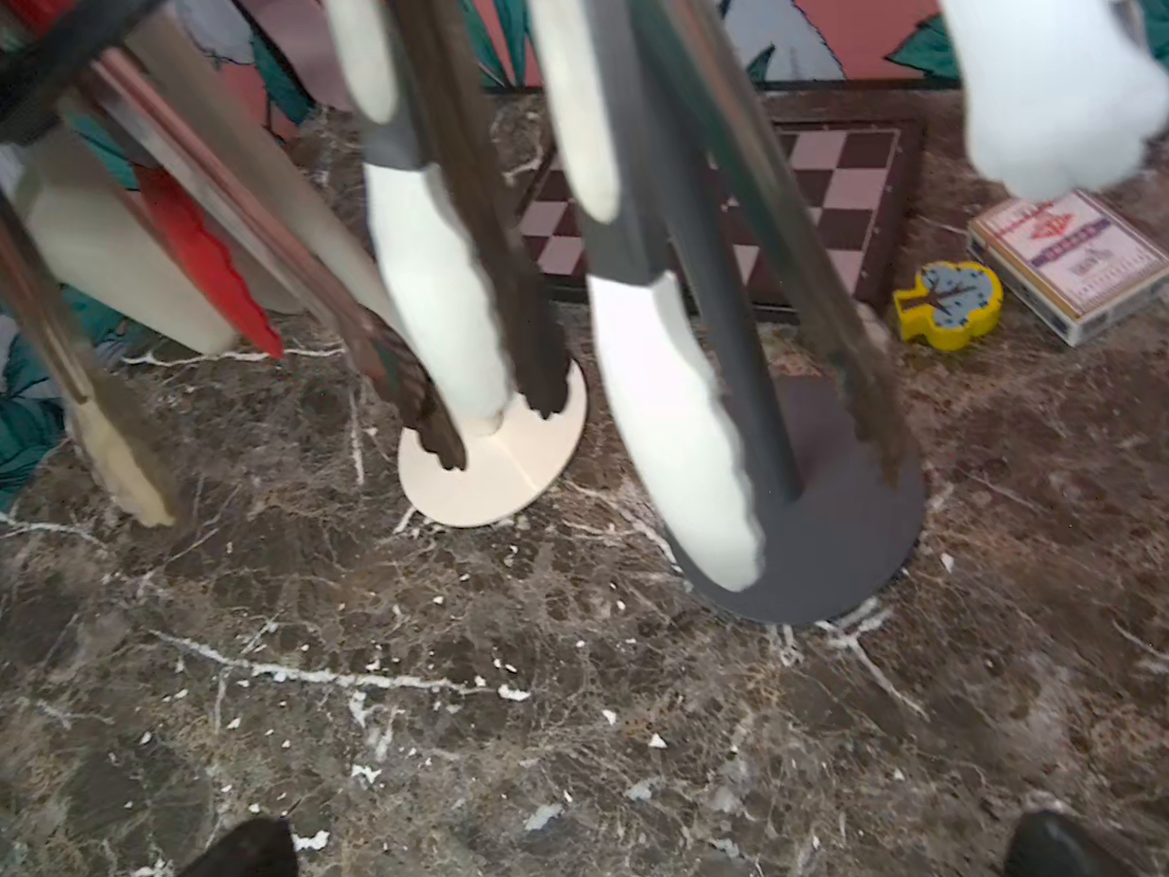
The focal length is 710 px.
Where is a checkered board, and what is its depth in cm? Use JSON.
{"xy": [849, 159], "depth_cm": 45.7}
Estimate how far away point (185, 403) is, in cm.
61.1
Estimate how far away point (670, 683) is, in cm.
36.4
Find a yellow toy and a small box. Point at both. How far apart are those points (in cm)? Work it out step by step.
Yellow toy: at (947, 309), depth: about 39.8 cm
Small box: at (1067, 252), depth: about 38.8 cm
Offset across the image: about 6.7 cm
Depth offset = 39.8 - 38.8 = 1.0 cm
Total distance = sqrt(offset across the image^2 + depth offset^2) = sqrt(6.7^2 + 1.0^2) = 6.8 cm
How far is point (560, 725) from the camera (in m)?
0.37
